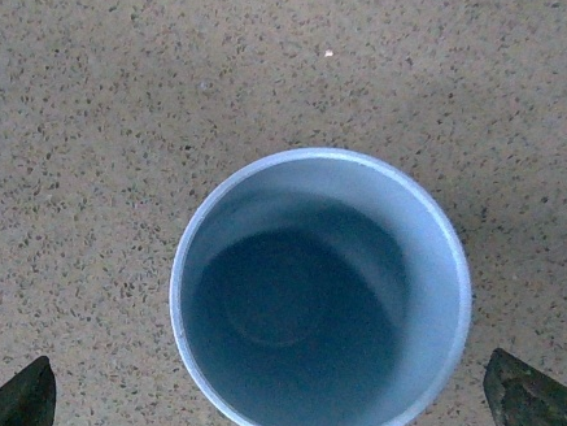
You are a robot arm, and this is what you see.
> What's the spacing between the jaw tips and the blue cup (m)? Answer in JSON.
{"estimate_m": 0.143}
